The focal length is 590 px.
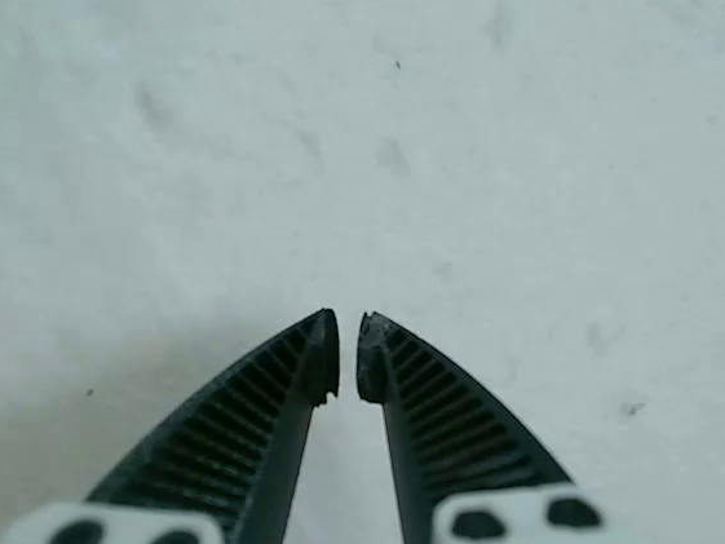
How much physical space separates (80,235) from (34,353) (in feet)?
0.093

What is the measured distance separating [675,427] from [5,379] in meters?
0.167

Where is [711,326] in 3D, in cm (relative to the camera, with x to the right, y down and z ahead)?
(9.8, 1.5, 16.7)

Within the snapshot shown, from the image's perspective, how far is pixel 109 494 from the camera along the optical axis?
0.266 ft

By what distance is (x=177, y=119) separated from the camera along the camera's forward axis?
0.147 meters

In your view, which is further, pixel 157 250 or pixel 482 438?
pixel 157 250

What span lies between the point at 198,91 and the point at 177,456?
9.6 cm

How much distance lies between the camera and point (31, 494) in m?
0.129

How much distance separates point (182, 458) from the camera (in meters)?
0.089

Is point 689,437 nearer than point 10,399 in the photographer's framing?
No

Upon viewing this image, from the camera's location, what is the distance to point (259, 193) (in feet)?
0.486

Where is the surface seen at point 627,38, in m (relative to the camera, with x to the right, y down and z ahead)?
(0.080, -0.070, 0.176)

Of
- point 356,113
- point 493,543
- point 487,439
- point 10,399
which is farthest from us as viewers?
point 356,113

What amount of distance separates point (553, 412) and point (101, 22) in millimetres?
152

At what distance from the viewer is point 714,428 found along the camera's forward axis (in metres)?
0.162

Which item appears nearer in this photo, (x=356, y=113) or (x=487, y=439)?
(x=487, y=439)

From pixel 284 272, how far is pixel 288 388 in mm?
45

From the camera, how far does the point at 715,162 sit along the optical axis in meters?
0.175

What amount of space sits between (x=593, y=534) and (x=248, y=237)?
102mm

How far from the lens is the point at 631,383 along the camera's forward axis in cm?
16.0

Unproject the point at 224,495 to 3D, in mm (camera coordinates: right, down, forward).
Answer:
(-20, 32, 84)

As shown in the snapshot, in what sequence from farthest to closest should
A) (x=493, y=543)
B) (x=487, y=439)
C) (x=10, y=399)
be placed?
(x=10, y=399) > (x=487, y=439) > (x=493, y=543)

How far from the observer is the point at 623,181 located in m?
0.168
